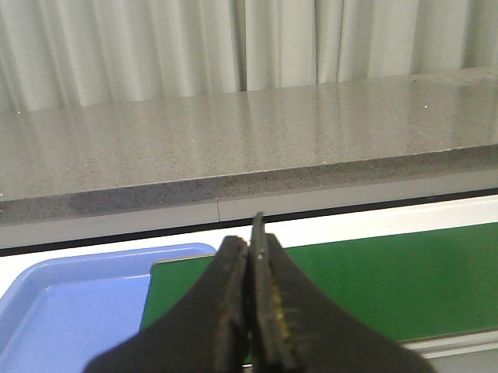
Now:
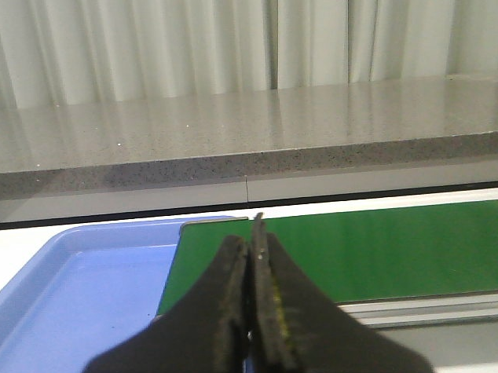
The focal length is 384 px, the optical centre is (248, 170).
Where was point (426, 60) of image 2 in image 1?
[391, 60]
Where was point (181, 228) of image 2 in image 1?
[153, 266]
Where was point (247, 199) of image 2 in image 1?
[219, 218]
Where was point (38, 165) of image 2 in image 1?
[1, 194]
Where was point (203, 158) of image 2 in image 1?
[173, 182]
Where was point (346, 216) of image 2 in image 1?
[314, 249]
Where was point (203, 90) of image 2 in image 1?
[172, 93]
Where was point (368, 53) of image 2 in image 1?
[335, 54]
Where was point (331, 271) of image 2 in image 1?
hidden
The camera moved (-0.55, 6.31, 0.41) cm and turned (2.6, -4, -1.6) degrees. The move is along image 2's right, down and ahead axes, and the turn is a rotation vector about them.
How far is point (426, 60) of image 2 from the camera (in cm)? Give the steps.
Match in image 1: (391, 60)
Lens distortion: small
Corrected for the turn = (391, 60) rotated by (-2.6, 4, 1.6) degrees = (423, 80)
Disparity in y = 80 - 60 = 20 px
Pixels from centre = 80 - 170 = -90 px
Depth = (focal length · move down - pixels from centre · move ahead) / disparity = (384 · 6.31 - (-90) · 0.41) / 20 = (2423.04 - (-36.9)) / 20 = 2459.94 / 20 = 123.0 cm
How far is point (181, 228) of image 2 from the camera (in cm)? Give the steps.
Match in image 1: (153, 266)
Lens distortion: small
Corrected for the turn = (153, 266) rotated by (-2.6, 4, 1.6) degrees = (177, 281)
Disparity in y = 281 - 228 = 53 px
Pixels from centre = 281 - 170 = 111 px
Depth = (focal length · move down - pixels from centre · move ahead) / disparity = (384 · 6.31 - 111 · 0.41) / 53 = (2423.04 - 45.51) / 53 = 2377.53 / 53 = 44.9 cm
